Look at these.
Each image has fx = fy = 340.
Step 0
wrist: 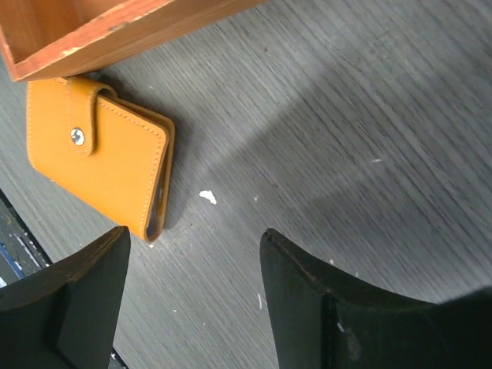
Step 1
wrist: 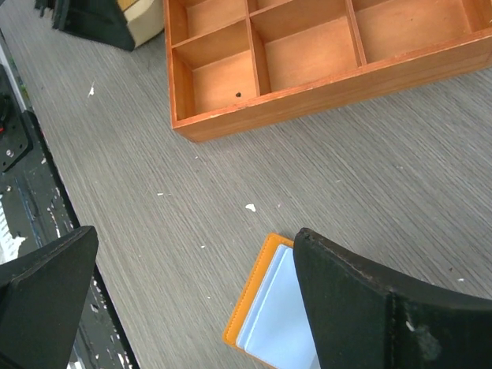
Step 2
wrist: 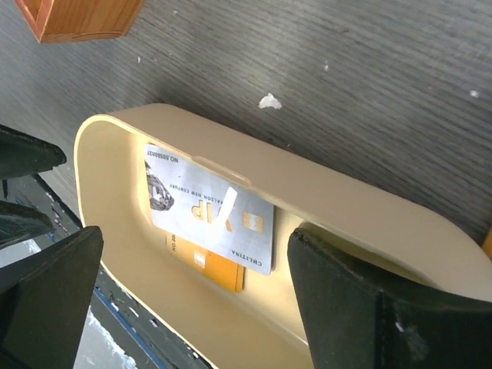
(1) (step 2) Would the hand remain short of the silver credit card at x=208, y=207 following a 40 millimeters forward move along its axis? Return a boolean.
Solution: false
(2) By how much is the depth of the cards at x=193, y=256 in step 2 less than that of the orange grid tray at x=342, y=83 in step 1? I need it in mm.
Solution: 64 millimeters
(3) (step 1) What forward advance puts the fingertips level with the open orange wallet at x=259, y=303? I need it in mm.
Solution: ~31 millimeters
